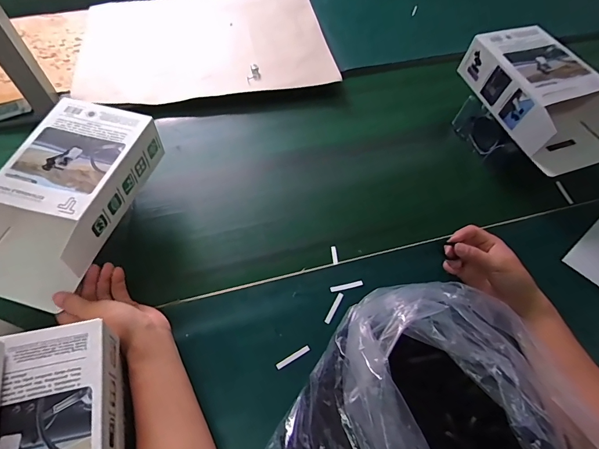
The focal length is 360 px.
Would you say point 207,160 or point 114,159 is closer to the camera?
point 114,159

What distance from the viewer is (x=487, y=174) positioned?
636 millimetres

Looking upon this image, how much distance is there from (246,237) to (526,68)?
537mm

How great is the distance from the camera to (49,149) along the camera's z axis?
44.1cm

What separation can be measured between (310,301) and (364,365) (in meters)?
0.174

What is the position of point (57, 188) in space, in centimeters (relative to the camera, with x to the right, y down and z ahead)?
(-27.9, -4.1, 41.1)

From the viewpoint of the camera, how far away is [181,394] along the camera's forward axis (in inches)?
14.84

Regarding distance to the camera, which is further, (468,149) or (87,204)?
(468,149)

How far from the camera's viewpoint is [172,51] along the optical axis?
72.6cm

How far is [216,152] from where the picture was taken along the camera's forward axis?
652 mm

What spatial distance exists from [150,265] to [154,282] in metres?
0.026

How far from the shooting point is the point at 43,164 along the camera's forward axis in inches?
16.92

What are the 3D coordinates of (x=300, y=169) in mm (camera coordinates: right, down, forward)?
(2, -106, 697)

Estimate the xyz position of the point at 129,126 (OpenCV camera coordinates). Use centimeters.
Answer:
(-22.4, -12.9, 47.0)

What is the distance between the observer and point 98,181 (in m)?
0.417

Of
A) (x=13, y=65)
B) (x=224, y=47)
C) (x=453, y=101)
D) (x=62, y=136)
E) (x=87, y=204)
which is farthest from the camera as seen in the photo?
(x=224, y=47)

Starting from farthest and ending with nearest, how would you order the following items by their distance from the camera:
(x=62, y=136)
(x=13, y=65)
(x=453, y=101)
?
1. (x=453, y=101)
2. (x=13, y=65)
3. (x=62, y=136)

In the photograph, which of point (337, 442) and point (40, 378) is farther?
point (337, 442)

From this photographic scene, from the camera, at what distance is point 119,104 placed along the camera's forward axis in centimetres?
62.9

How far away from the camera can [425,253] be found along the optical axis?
0.496m

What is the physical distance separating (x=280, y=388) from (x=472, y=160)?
50.8 cm

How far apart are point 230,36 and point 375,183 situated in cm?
44.4

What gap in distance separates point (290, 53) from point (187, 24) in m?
0.253
